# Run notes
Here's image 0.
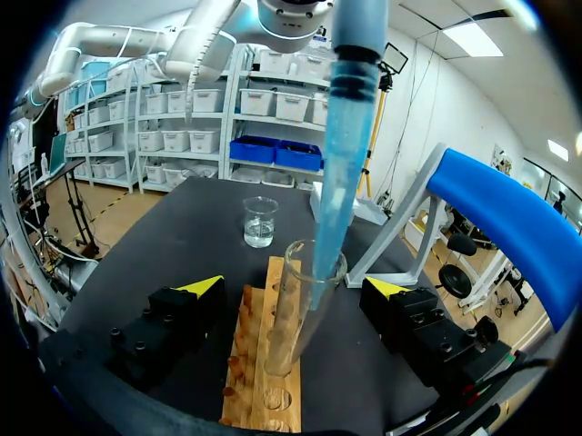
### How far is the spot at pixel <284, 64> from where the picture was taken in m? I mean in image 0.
1.29 m

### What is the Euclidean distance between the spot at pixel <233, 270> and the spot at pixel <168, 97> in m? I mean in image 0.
2.06 m

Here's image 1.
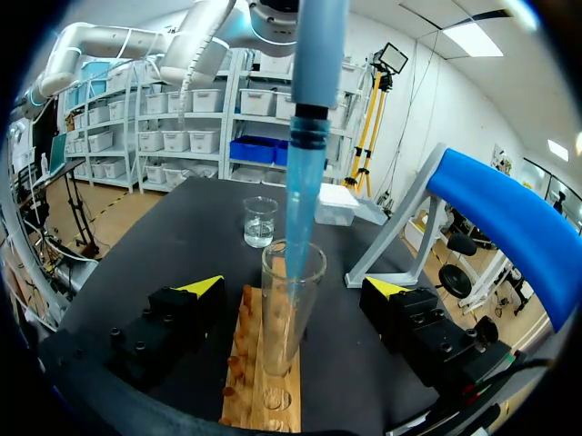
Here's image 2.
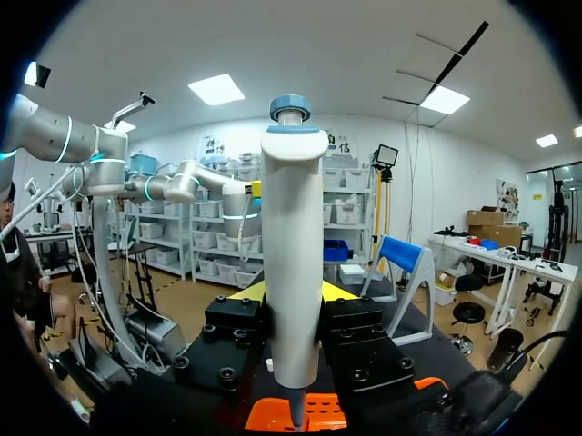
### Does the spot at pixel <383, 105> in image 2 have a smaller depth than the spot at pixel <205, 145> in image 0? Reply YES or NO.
NO

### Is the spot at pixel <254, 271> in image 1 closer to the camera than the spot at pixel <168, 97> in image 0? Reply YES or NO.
YES

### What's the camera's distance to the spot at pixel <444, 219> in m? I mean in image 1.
2.08 m

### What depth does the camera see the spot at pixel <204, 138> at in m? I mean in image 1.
1.60 m

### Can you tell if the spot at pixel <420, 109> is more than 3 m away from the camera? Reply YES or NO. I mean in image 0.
NO

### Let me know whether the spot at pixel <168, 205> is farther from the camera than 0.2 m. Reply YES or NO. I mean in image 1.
YES

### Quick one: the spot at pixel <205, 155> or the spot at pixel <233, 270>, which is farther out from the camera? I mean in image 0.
the spot at pixel <205, 155>

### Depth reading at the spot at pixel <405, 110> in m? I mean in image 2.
2.22 m

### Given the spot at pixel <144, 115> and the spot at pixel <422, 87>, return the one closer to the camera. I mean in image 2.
the spot at pixel <422, 87>

